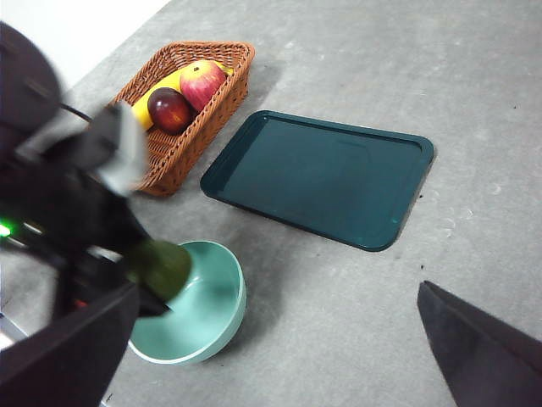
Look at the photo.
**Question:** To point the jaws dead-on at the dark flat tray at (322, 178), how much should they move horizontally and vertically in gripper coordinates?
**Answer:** Shift 5.4 centimeters to the right and 6.8 centimeters down.

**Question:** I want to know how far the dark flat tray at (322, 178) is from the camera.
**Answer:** Estimated at 46.1 centimeters.

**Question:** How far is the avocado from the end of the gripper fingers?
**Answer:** 19.8 centimeters in a straight line.

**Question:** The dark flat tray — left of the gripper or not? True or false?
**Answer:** false

